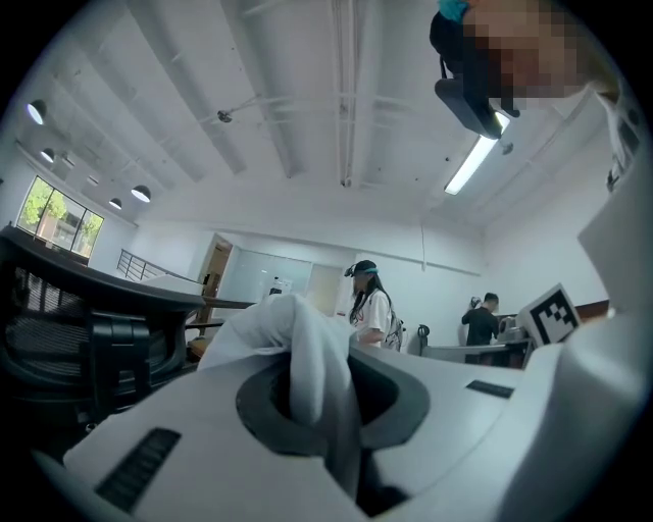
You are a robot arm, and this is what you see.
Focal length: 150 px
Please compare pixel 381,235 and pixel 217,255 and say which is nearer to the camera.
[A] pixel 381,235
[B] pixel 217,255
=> A
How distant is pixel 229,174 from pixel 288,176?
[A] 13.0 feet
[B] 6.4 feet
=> B
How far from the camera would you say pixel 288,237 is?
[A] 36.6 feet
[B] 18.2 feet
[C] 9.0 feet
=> C
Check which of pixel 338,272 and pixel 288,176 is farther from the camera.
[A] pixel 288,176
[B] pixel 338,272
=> B
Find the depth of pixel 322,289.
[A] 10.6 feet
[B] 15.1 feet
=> B
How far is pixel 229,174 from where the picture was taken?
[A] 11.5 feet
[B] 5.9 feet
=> A
